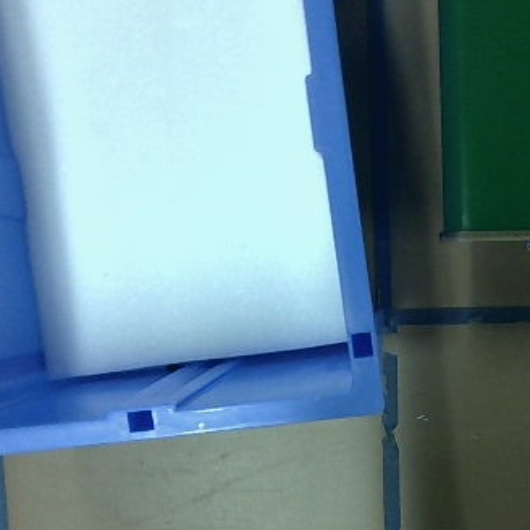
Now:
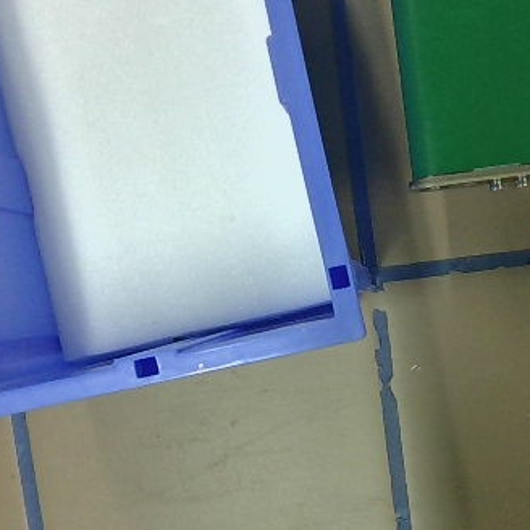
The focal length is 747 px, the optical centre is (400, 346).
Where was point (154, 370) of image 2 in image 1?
[149, 425]
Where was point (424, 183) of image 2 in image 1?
[455, 236]
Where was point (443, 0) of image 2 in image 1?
[498, 42]
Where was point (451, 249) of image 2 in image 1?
[473, 297]
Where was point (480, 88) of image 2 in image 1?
[529, 141]
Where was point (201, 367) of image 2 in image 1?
[201, 427]
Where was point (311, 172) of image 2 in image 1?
[340, 227]
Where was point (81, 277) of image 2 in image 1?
[73, 292]
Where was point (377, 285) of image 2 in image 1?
[390, 327]
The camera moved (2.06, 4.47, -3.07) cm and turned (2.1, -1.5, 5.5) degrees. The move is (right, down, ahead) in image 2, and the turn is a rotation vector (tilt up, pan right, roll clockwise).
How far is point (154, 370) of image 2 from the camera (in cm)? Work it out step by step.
Same point in image 1: (149, 425)
Lens distortion: small
Corrected for the turn = (149, 425) rotated by (-2.1, 1.5, -5.5) degrees = (179, 475)
Disparity in y = 475 - 370 = 105 px
Pixels from centre = 475 - 346 = 129 px
Depth = (focal length × move down - pixels from centre × move ahead) / disparity = (747 × 4.47 - 129 × (-3.07)) / 105 = (3339.09 - (-396.03)) / 105 = 3735.12 / 105 = 35.6 cm
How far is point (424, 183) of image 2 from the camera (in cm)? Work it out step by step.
Same point in image 1: (455, 236)
Lens distortion: small
Corrected for the turn = (455, 236) rotated by (-2.1, 1.5, -5.5) degrees = (465, 258)
Disparity in y = 258 - 183 = 75 px
Pixels from centre = 258 - 346 = -88 px
Depth = (focal length × move down - pixels from centre × move ahead) / disparity = (747 × 4.47 - (-88) × (-3.07)) / 75 = (3339.09 - 270.16) / 75 = 3068.93 / 75 = 40.9 cm
